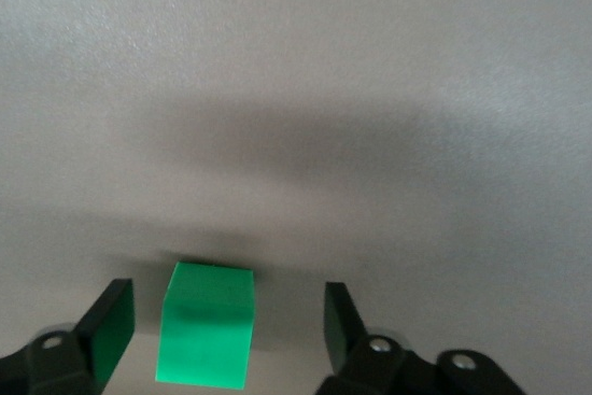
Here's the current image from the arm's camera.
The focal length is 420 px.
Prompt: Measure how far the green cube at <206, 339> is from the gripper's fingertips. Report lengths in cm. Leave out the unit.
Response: 1.9

